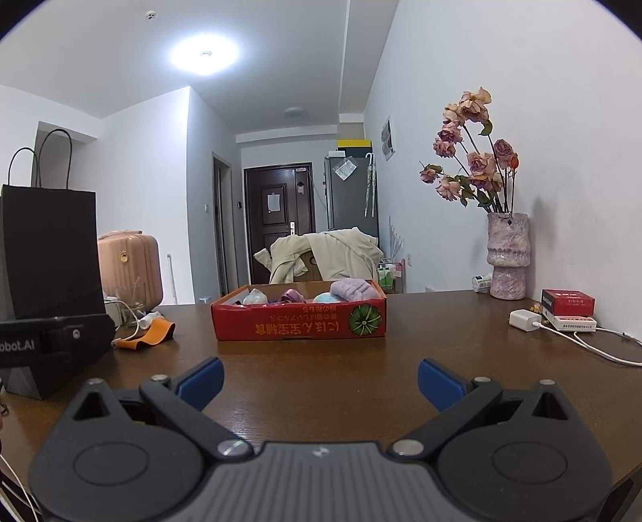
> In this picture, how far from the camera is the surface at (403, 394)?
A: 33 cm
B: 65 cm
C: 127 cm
A
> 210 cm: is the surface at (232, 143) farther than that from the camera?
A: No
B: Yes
B
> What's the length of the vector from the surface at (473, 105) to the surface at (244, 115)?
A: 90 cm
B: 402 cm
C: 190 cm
B
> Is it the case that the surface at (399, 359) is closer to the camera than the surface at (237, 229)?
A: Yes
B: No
A
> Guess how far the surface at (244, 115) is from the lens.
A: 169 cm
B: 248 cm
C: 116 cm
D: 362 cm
D
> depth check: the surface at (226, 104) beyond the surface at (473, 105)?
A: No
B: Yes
B
